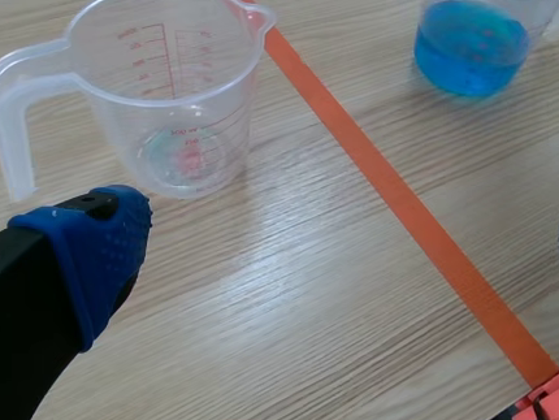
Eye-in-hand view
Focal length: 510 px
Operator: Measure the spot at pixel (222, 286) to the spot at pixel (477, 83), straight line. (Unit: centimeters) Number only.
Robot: 22.3
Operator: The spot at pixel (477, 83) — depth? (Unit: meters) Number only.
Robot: 0.345
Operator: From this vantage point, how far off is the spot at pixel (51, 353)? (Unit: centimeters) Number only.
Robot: 8.6
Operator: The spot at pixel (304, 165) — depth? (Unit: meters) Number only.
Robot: 0.315
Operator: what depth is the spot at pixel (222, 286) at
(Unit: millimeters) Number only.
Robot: 265
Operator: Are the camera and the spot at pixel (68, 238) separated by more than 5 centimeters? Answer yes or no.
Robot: Yes
